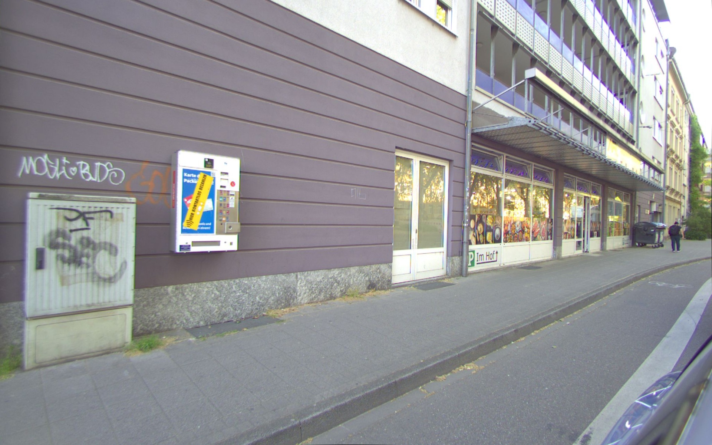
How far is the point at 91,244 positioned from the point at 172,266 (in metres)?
0.90

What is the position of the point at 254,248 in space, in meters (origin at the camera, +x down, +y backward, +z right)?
(0.37, -4.68, -1.23)

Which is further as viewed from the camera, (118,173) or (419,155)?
(419,155)

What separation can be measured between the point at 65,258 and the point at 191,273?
4.01ft

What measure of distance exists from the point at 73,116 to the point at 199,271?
1872 mm

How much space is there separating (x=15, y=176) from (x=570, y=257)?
1407 centimetres

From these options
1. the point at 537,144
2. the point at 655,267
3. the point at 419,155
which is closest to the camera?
the point at 419,155

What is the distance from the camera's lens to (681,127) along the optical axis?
3523 centimetres

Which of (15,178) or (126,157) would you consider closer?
(15,178)

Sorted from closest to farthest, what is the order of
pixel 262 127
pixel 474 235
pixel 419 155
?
pixel 262 127 → pixel 419 155 → pixel 474 235

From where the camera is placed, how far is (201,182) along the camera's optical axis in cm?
396

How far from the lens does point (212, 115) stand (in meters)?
4.29

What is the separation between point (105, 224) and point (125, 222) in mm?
151

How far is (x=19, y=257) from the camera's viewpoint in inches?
124

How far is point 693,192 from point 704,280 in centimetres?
4751

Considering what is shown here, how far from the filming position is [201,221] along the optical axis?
155 inches

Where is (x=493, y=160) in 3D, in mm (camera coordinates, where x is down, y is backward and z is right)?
(-1681, -11011, 4240)

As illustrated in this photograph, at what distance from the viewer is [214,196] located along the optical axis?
4.04 m

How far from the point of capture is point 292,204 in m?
5.08

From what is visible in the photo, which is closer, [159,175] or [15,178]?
[15,178]

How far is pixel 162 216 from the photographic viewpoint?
3.92 meters

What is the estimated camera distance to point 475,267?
8.79 m

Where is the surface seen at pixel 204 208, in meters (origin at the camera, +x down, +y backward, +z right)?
(-0.10, -3.97, -1.59)
